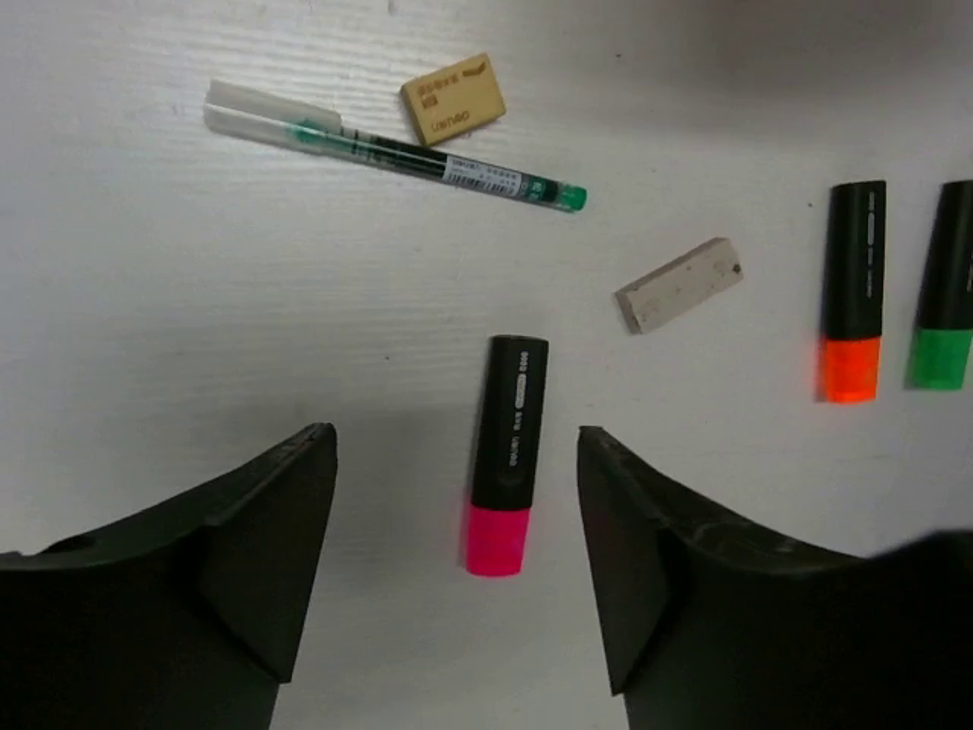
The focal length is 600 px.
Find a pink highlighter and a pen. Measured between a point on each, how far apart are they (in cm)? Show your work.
Pink highlighter: at (508, 441), depth ≈ 24.9 cm
Pen: at (234, 110), depth ≈ 20.5 cm
Gap in the image plane ≈ 15.4 cm
Depth gap = 24.9 - 20.5 = 4.4 cm
Straight-line distance = sqrt(gap in the image plane^2 + depth gap^2) = sqrt(15.4^2 + 4.4^2) = 16.0 cm
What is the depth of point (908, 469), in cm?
33.2
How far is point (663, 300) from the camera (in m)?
0.255
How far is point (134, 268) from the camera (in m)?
0.209
